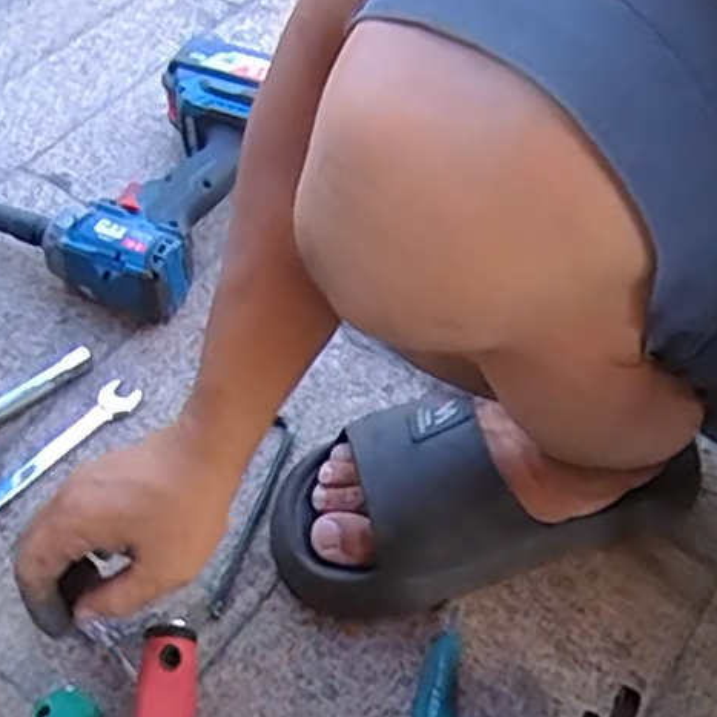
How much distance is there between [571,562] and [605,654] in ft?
0.180

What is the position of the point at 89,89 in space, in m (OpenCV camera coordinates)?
(-0.243, -0.243, 0.824)

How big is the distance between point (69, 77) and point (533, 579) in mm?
595

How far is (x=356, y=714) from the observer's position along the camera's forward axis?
0.512 meters

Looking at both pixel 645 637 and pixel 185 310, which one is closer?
pixel 645 637

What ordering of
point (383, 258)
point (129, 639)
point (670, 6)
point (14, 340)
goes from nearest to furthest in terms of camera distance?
point (670, 6), point (383, 258), point (129, 639), point (14, 340)

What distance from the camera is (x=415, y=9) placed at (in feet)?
0.735

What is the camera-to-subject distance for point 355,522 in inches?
21.71

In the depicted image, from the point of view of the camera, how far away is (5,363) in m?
0.639

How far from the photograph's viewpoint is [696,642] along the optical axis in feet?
1.789

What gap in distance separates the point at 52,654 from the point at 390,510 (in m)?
0.204

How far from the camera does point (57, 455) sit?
0.594 metres

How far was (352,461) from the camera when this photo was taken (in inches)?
22.36

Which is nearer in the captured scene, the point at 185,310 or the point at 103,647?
the point at 103,647

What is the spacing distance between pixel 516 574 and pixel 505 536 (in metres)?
0.039

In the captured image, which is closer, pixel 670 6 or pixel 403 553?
pixel 670 6

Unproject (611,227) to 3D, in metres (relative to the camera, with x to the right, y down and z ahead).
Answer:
(0.053, -0.028, 0.205)

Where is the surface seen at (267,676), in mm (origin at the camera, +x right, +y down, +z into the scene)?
(-51, 174, 521)

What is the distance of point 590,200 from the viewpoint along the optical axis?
200 millimetres

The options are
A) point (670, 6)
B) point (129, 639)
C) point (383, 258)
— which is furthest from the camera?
point (129, 639)

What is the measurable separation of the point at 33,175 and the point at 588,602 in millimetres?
530

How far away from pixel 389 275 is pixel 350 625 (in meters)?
0.356

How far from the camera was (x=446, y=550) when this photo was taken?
1.728 feet
